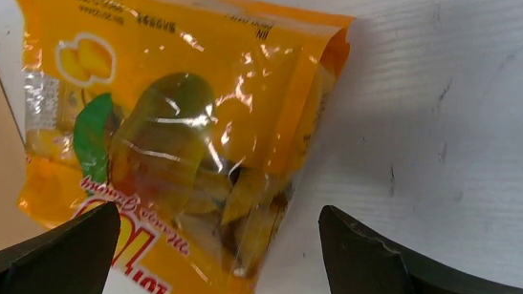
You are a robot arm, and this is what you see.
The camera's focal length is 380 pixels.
fingers to the yellow pouch at (175, 94) forward along the tool axis - 3 centimeters.
the yellow pouch at (175, 94) left/right of gripper - Left.
